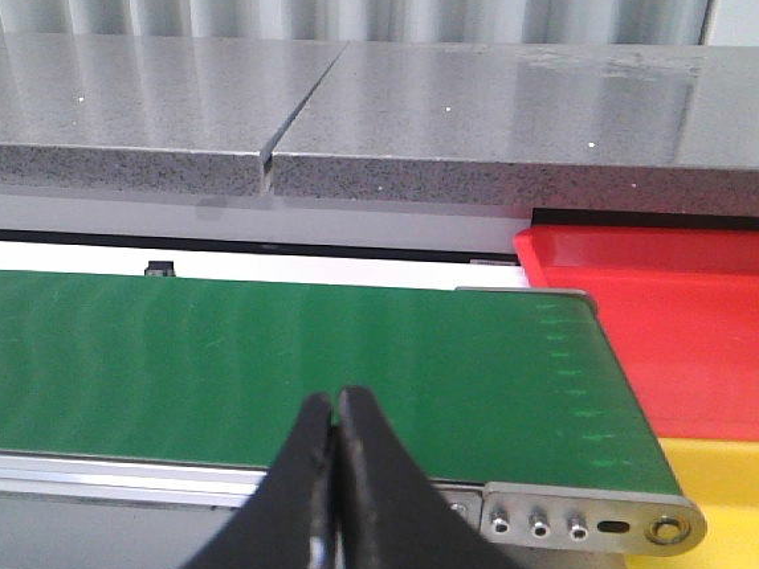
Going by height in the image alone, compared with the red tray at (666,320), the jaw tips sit lower.
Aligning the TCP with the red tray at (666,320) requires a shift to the right.
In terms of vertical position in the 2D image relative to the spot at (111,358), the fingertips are further down.
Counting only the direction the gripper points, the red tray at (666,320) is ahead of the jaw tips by 13 inches.
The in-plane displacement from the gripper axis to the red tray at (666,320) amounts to 10 inches to the right and 5 inches down.
